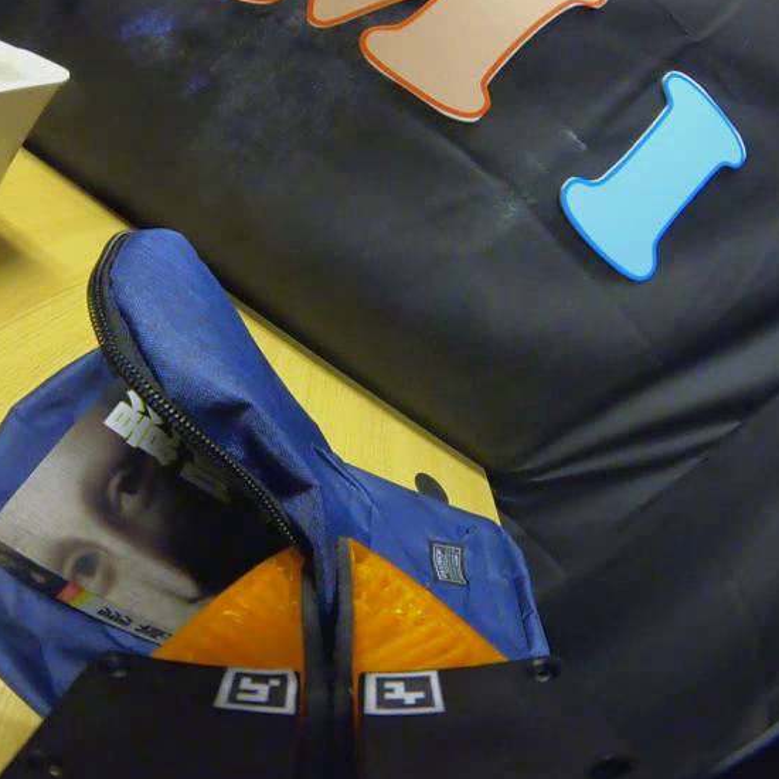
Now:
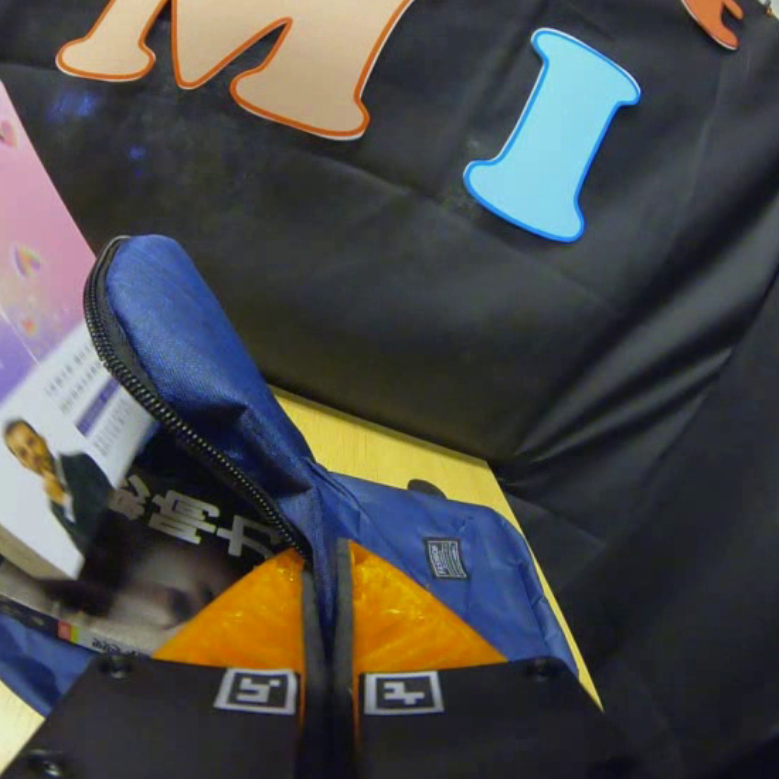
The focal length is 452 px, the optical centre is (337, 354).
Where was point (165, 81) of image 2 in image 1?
[293, 13]
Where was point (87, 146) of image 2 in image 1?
[187, 56]
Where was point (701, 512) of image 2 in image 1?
[664, 568]
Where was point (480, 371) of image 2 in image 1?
[511, 381]
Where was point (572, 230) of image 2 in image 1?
[643, 270]
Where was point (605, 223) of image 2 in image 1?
[674, 272]
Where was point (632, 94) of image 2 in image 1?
[737, 157]
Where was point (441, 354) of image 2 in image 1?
[480, 355]
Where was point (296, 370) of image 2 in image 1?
[335, 336]
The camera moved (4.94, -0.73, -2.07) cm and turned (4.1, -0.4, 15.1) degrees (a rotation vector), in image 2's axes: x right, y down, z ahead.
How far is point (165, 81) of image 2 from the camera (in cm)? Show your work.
Match in image 1: (293, 13)
Lens distortion: too large to triangulate
Depth by eye ≈ 39.4 cm
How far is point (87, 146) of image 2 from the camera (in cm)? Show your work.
Match in image 1: (187, 56)
Lens distortion: too large to triangulate
Depth by eye ≈ 42.9 cm
